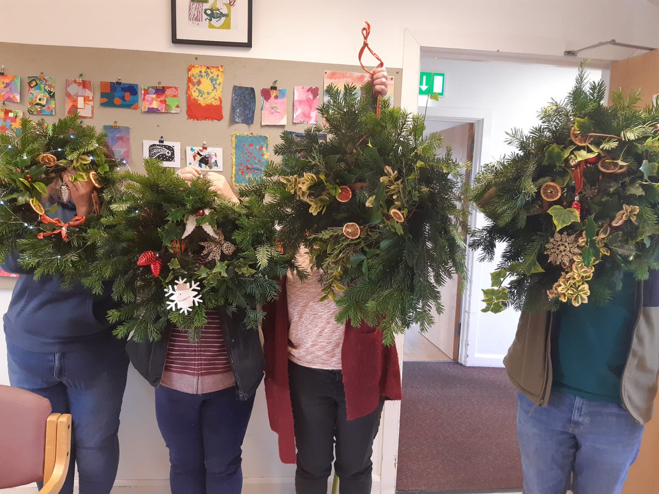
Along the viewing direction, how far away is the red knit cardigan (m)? approximately 1.62 m
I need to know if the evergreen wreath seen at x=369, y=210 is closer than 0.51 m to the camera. no
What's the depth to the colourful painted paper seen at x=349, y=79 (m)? approximately 2.25 m
